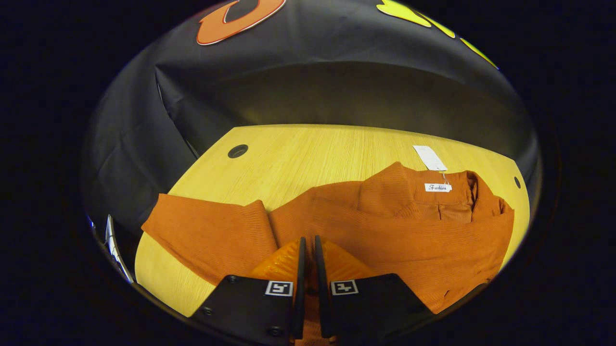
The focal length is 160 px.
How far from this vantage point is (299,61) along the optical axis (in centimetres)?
22.1

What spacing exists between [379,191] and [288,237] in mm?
136

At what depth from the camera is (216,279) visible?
129mm

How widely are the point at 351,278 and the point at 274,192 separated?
0.19 m

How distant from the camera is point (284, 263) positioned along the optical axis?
0.10 metres

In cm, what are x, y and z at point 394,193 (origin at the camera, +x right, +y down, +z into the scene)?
(11.3, 2.5, 18.1)

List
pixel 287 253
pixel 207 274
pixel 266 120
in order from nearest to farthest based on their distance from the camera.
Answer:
pixel 287 253
pixel 207 274
pixel 266 120

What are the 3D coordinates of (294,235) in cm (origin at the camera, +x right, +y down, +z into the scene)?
(-1.7, 8.1, 17.7)

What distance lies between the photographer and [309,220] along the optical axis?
0.19 meters

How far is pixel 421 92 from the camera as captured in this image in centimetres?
20.4

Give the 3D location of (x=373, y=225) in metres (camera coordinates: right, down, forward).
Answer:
(0.077, 0.066, 0.165)

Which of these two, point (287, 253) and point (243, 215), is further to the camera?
point (243, 215)

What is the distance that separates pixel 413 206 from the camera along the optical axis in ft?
0.54

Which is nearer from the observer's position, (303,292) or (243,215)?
(303,292)

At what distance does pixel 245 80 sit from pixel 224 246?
1.258 feet

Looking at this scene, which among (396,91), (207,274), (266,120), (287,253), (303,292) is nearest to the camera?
(303,292)

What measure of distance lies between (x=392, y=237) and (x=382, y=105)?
294 mm

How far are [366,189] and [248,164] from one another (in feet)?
0.77

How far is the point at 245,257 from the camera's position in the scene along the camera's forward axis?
6.27 inches

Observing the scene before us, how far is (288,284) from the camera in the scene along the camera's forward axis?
0.06 metres

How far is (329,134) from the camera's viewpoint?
34.3cm

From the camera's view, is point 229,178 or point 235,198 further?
point 229,178

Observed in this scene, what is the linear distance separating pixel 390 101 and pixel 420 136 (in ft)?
0.43
